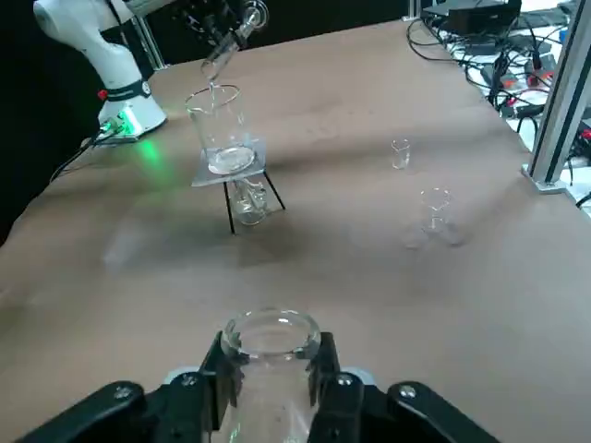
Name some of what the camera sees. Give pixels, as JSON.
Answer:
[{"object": "beaker", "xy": [221, 130]}]

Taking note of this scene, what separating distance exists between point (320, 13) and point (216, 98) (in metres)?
1.21

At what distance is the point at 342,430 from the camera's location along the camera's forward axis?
7.9cm

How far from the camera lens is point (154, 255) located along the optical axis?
68.7cm

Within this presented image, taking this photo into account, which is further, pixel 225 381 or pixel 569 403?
pixel 569 403

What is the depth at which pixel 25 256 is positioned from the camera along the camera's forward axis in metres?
0.77

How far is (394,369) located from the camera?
0.44m

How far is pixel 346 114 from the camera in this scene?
96.7 cm

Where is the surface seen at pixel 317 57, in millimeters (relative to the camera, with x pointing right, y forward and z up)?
(78, 1362, 633)

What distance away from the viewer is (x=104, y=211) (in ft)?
2.75

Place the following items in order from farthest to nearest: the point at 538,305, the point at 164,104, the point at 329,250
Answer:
the point at 164,104 > the point at 329,250 > the point at 538,305

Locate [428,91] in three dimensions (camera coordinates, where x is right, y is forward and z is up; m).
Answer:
(0.363, 0.977, 0.361)

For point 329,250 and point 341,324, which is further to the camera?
point 329,250

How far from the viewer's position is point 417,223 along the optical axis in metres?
0.62

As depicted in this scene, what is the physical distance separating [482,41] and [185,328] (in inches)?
46.44

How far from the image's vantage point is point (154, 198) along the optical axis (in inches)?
32.93

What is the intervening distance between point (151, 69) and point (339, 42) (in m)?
0.87

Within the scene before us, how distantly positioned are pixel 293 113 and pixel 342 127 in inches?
7.31
